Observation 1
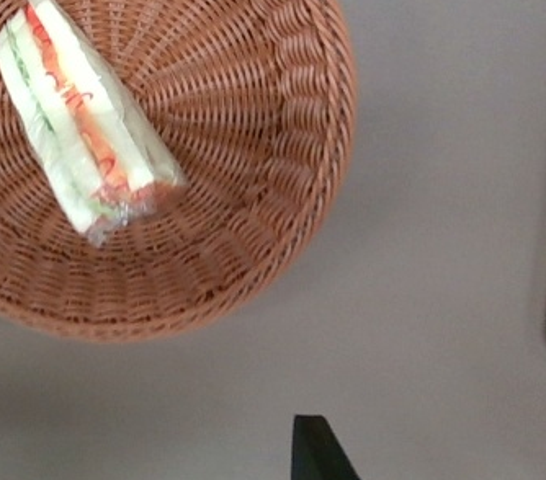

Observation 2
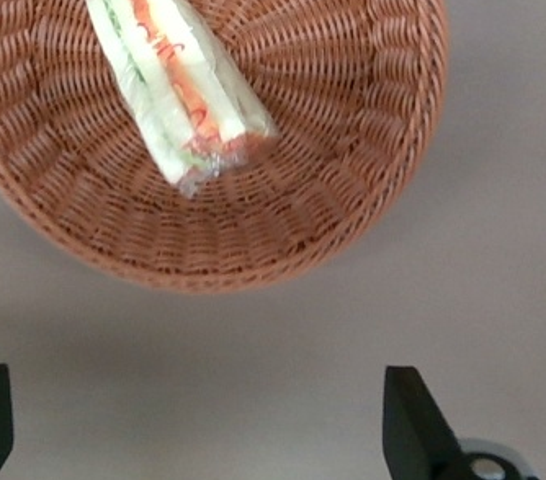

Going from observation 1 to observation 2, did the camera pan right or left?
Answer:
left
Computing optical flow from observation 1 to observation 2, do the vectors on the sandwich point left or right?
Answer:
right
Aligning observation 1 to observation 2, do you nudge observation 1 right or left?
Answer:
right
